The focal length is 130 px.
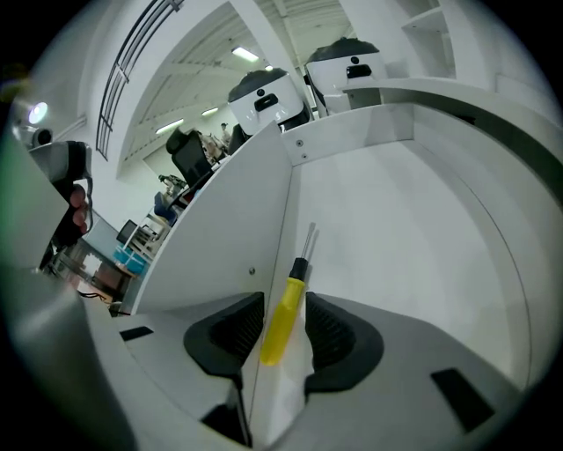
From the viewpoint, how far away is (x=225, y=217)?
0.11 m

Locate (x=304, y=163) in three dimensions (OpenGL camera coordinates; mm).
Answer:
(52, 152, -291)

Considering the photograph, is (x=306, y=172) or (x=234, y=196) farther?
(x=306, y=172)

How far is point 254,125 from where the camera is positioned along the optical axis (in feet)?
2.89

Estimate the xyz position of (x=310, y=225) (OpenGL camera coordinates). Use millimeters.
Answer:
(39, 5, -181)

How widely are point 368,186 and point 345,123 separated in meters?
0.15

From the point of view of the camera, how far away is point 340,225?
0.525ft

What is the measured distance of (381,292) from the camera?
0.322 feet

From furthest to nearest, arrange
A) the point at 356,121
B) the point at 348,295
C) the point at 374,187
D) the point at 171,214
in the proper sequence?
the point at 171,214 → the point at 356,121 → the point at 374,187 → the point at 348,295

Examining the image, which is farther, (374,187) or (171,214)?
(171,214)

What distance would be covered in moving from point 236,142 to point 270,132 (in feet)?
3.79

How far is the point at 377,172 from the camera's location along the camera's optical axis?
186 millimetres

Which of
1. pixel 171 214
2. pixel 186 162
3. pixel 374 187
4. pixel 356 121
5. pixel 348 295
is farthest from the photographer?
pixel 171 214

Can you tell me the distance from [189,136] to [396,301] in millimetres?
1615

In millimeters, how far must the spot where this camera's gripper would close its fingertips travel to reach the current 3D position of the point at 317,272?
56

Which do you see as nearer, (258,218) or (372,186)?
(258,218)

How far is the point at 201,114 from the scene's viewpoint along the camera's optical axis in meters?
3.54

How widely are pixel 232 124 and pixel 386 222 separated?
5.60 m

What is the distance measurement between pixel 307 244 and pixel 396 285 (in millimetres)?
106

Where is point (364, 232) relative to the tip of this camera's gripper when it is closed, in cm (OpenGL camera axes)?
(10.2, 4.8, -3.4)

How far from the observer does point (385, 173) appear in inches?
6.96

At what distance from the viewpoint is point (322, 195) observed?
20.8 centimetres

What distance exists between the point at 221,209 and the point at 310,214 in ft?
0.42

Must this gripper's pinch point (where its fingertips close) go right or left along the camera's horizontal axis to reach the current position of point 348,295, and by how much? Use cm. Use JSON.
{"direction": "right", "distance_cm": 7.5}

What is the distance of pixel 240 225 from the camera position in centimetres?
12.4

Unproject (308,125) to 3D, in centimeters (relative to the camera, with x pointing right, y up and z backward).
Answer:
(5.3, 21.2, -23.3)
